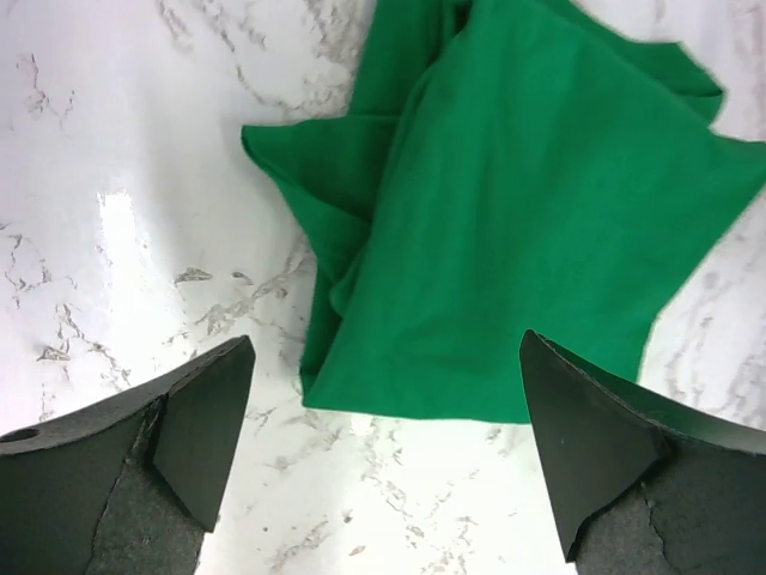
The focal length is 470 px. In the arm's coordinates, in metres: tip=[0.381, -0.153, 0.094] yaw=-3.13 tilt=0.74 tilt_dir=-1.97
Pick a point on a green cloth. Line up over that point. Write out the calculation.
Green cloth: pixel (522, 173)
Where the gripper would land: (341, 306)
Error right in the image ~ 0.081 m
Error up in the image ~ 0.056 m
Image right, in the arm's axes = (cos(yaw), sin(yaw)) = (cos(-3.13), sin(-3.13)) = (-1.000, -0.012)
Image up, in the arm's axes = (-sin(yaw), cos(yaw)) = (0.012, -1.000)
Move = error right * image right + error up * image up = 0.081 * (-1.000, -0.012) + 0.056 * (0.012, -1.000) = (-0.080, -0.057) m
Target = tip + move = (0.381, -0.153) + (-0.080, -0.057) = (0.301, -0.210) m
Distance to move = sqrt((-0.080)**2 + (-0.057)**2) = 0.098 m
Lined up before the move (within 0.02 m)? 0.098 >= 0.02, so no
